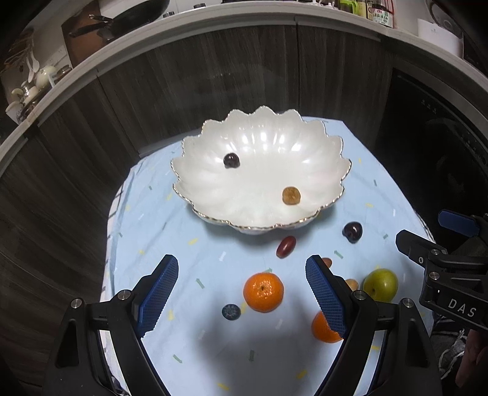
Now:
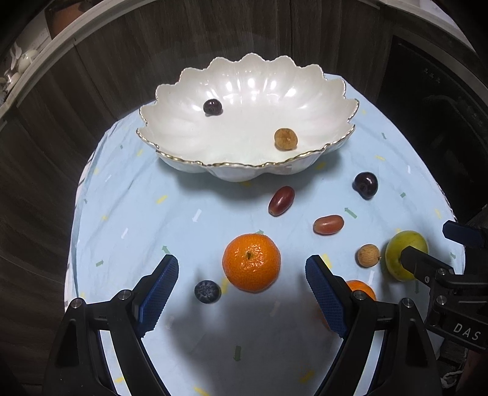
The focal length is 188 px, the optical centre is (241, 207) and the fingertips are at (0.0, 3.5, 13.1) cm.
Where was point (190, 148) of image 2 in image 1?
[214, 199]
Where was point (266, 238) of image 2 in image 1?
[274, 275]
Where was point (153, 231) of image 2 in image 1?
[187, 267]
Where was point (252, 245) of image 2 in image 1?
[264, 280]
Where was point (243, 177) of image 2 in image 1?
[258, 233]
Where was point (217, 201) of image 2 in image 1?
[238, 245]
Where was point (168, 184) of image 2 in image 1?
[198, 229]
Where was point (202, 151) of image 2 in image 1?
[224, 203]
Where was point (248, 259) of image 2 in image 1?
[262, 290]
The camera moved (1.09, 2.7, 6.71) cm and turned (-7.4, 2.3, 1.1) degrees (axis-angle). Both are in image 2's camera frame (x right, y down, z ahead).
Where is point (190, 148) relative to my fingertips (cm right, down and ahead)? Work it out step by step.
Match in image 1: (214, 199)
Lens distortion: too large to triangulate
Estimated depth ≈ 23.4 cm
Right of the camera ≈ -6.8 cm
Down from the camera ≈ -7.8 cm
From the fingertips = (right, down, depth) − fingertips = (-6.8, -7.8, 23.4) − (0.0, 3.5, 13.1) = (-6.8, -11.3, 10.3) cm
If I closed now, would that point be between the fingertips? no
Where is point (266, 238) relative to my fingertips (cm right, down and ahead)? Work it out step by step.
Match in image 1: (274, 275)
Lens distortion: too large to triangulate
Estimated depth ≈ 14.7 cm
Right of the camera = (x − centre x) × depth ÷ focal length = (266 − 241) × 14.7 ÷ 188 = 2.0 cm
Down from the camera = (y − centre y) × depth ÷ focal length = (238 − 207) × 14.7 ÷ 188 = 2.4 cm
From the fingertips = (right, down, depth) − fingertips = (2.0, 2.4, 14.7) − (0.0, 3.5, 13.1) = (2.0, -1.1, 1.6) cm
If I closed now, would that point be between the fingertips? no
